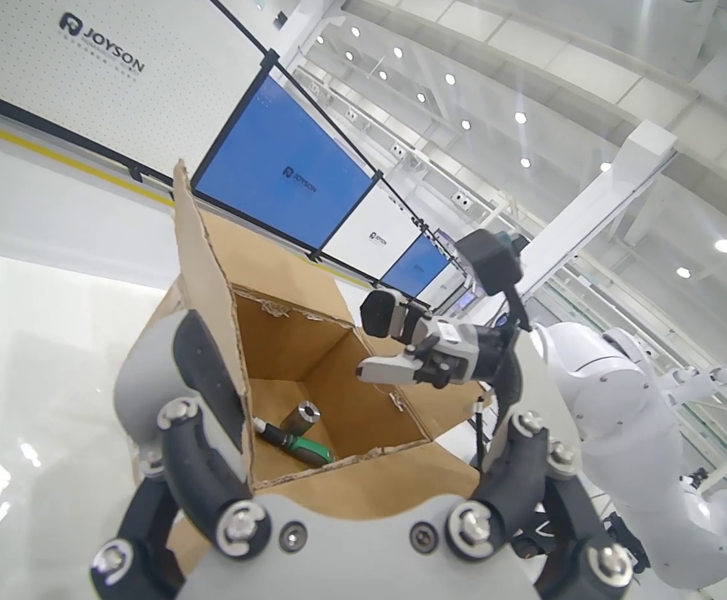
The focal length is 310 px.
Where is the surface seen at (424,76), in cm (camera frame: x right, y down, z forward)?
(136.4, -504.9, 715.6)

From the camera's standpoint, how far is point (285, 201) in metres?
2.763

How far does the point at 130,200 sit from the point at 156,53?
800 mm

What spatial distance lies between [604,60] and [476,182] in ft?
10.000

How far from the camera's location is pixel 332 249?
137.84 inches

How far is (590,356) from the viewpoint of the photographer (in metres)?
0.286

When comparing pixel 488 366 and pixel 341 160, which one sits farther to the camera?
pixel 341 160

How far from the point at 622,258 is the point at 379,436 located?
28.856ft

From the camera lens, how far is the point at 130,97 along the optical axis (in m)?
1.705

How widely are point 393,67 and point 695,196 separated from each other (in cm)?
661.0

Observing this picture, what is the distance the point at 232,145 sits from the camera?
2.204 m

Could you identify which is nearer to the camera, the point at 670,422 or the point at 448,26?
the point at 670,422

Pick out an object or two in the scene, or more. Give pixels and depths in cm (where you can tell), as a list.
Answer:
- blue panel (280, 170): 253.2 cm
- white perforated wall panel (31, 70)

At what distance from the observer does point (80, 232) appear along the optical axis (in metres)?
1.339

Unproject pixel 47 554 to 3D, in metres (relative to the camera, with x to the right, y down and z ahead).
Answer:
(-0.239, 0.191, 0.199)

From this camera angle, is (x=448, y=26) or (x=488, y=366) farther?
(x=448, y=26)

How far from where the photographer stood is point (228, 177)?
2.347 metres

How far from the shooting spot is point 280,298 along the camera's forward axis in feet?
1.409
